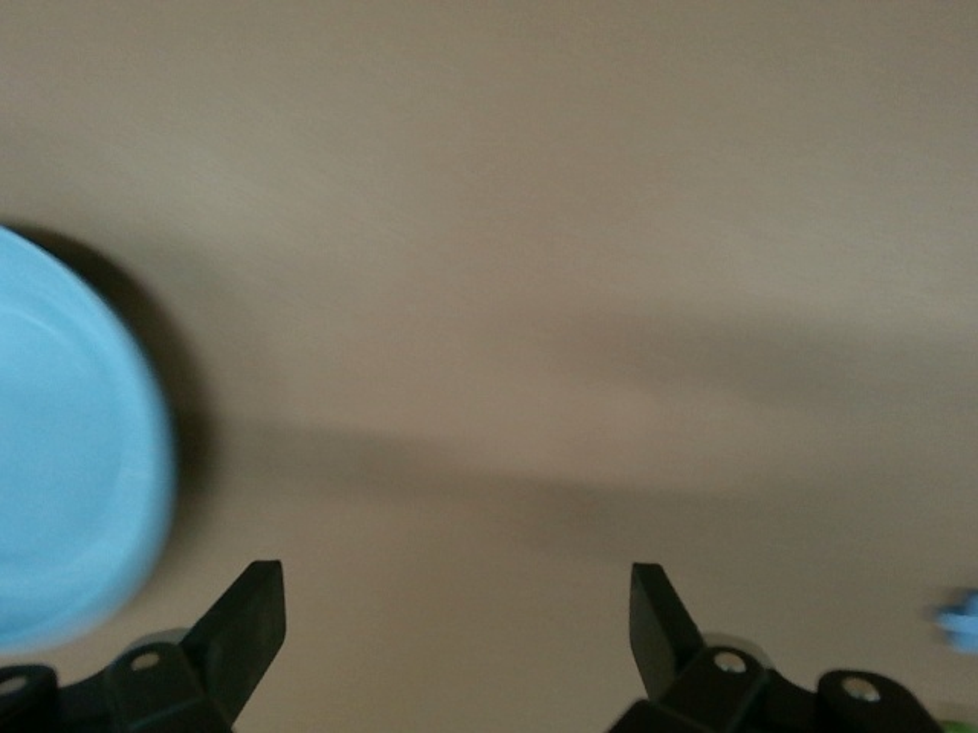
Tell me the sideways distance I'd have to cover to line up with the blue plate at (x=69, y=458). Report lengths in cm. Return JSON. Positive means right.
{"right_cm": -18.9}
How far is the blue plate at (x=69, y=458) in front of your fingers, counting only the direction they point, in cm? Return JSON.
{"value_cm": 11.2}
